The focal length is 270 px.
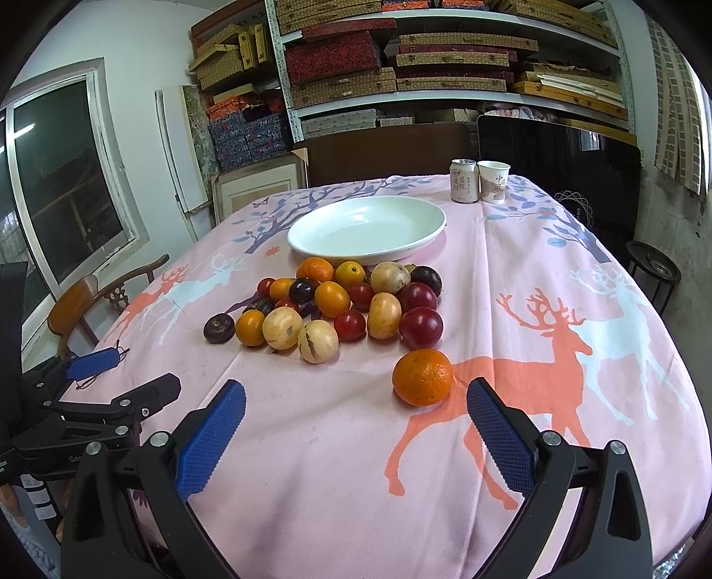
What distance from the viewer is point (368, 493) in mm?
146

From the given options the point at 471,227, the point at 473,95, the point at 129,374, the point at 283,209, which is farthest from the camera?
the point at 473,95

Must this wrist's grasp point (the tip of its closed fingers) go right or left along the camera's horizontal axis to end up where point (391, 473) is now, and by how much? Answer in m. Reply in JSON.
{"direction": "right", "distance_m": 0.021}

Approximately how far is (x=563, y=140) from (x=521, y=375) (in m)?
1.280

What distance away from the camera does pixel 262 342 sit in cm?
27.4

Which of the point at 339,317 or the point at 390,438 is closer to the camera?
the point at 390,438

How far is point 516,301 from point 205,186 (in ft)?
5.762

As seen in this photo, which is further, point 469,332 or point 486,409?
point 469,332

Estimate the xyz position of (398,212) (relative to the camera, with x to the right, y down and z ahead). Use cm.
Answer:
(7.6, -16.9, 48.7)

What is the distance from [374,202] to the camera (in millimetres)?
514

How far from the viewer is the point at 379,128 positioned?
3.647 feet

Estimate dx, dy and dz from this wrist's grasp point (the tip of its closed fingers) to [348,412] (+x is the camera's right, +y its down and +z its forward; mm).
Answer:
(-8, 48, 74)

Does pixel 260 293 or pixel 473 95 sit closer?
pixel 260 293

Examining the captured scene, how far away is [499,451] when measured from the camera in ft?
0.250

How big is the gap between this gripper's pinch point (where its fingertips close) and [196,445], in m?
0.081

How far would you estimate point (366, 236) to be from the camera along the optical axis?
436 mm

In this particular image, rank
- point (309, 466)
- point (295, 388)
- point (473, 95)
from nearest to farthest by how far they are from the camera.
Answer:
point (309, 466) → point (295, 388) → point (473, 95)

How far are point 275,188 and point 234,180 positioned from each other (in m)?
0.284

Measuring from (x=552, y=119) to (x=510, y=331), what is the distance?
1.467 metres

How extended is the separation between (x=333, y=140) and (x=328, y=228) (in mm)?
974

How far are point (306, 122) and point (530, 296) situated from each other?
4.603 feet

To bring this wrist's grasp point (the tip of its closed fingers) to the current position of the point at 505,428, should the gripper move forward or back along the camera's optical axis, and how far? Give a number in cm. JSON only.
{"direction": "back", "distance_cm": 5.4}

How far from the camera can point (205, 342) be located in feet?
0.976

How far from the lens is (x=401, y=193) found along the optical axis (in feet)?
2.009

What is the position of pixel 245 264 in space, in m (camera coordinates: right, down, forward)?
(-0.197, -0.070, 0.453)

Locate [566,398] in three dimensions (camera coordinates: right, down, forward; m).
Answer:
(0.170, 0.077, 0.166)

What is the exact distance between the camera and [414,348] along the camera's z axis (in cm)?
23.5
